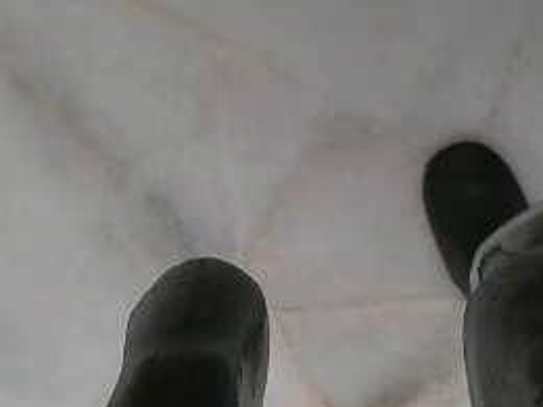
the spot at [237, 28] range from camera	59.5 cm.
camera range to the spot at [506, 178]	56.7 cm.
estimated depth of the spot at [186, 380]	7.4 cm.
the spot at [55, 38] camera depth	61.5 cm.
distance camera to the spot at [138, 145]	61.3 cm.
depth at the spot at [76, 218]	62.6 cm.
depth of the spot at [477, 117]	57.6 cm.
